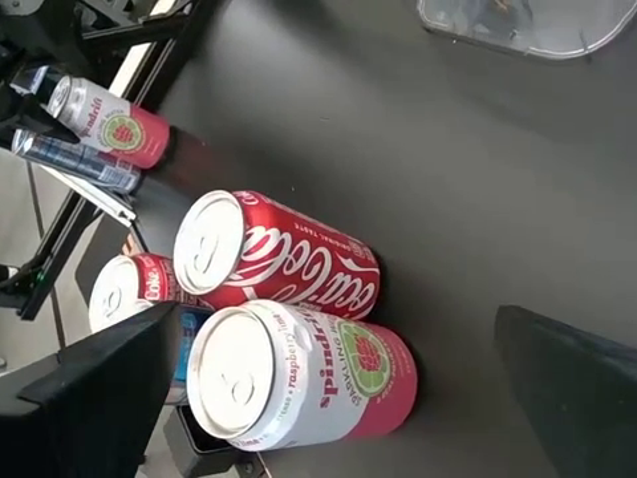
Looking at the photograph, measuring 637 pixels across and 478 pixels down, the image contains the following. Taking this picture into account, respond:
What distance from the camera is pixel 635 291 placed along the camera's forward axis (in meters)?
0.204

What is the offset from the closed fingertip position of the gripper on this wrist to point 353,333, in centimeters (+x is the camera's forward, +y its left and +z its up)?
(10.8, -1.2, -2.9)

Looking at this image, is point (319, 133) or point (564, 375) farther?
point (319, 133)

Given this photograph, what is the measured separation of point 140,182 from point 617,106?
0.501 meters

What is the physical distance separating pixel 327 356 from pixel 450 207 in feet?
0.447

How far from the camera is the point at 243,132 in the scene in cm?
43.5

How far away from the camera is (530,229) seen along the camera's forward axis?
0.790ft

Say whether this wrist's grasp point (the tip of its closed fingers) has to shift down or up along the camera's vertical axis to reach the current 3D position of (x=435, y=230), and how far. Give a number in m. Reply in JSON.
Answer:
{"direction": "up", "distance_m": 0.025}

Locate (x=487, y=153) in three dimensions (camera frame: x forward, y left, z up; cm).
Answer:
(26.7, -10.3, 5.2)

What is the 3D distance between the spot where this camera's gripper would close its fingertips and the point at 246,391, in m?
0.085

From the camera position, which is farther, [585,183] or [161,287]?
[161,287]

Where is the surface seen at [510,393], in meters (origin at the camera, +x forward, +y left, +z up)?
(0.225, -0.099, -0.080)

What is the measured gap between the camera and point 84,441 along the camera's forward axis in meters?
0.064

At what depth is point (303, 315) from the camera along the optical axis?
196mm

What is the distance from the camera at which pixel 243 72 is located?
0.464 m

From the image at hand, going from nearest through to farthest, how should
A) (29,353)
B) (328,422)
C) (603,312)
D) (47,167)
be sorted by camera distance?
(328,422) → (603,312) → (47,167) → (29,353)

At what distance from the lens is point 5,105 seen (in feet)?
1.188

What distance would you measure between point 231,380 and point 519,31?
268mm

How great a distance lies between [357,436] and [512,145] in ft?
0.613

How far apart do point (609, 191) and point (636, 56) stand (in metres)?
0.075

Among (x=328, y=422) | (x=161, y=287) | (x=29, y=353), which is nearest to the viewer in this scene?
(x=328, y=422)

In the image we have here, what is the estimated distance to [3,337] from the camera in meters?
3.079

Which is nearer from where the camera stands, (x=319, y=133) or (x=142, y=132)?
(x=319, y=133)

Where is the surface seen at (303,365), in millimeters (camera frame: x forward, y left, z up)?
(176, 6, -52)

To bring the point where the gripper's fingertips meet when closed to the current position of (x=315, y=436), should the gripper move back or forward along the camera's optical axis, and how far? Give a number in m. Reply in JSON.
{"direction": "forward", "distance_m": 0.078}

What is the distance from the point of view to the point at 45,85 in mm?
458

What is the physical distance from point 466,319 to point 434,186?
8.8 cm
